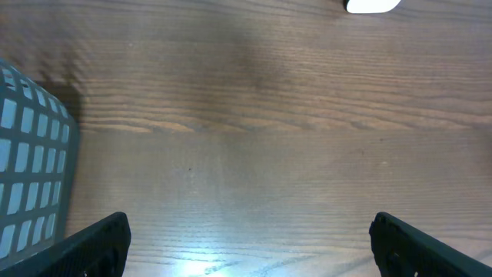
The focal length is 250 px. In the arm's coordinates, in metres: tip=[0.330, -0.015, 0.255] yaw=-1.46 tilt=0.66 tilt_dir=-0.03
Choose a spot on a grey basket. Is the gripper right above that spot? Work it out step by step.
Grey basket: pixel (38, 125)
Spot straight below the gripper: (226, 198)
Error right in the image: about -0.193 m
Error up in the image: about 0.074 m
Image right, in the arm's axes = (cos(yaw), sin(yaw)) = (cos(-1.46), sin(-1.46)) = (0.111, -0.994)
Image up, in the arm's axes = (-sin(yaw), cos(yaw)) = (0.994, 0.111)
Move = error right * image right + error up * image up = -0.193 * (0.111, -0.994) + 0.074 * (0.994, 0.111) = (0.052, 0.200) m
Goal = tip + move = (0.330, -0.015) + (0.052, 0.200) = (0.382, 0.185) m
Distance to move = sqrt(0.052^2 + 0.200^2) = 0.207 m
Lined up (within 0.02 m)? 0.207 >= 0.02, so no
